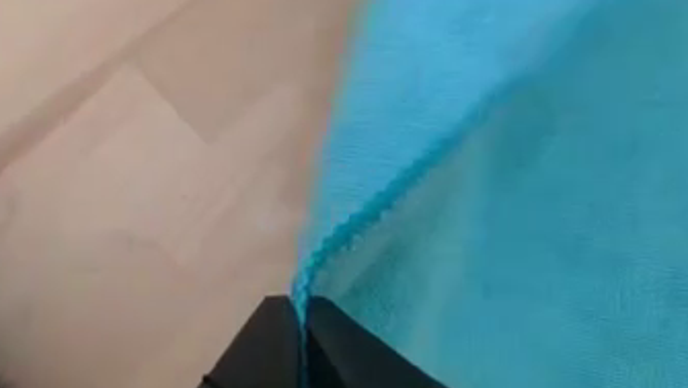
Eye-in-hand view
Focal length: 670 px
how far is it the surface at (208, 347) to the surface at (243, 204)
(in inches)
My estimate is 2.2 in.
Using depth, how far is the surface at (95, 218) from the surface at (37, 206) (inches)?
About 0.9 in, straight-line.
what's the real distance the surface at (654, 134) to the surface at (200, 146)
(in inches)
It comes to 6.5 in.
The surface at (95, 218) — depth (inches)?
Close to 9.7 in.
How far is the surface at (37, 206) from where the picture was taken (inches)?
9.6 in or so.
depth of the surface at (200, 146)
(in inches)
Close to 10.0 in.
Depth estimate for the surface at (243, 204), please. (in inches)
The surface at (243, 204) sits about 9.9 in away.
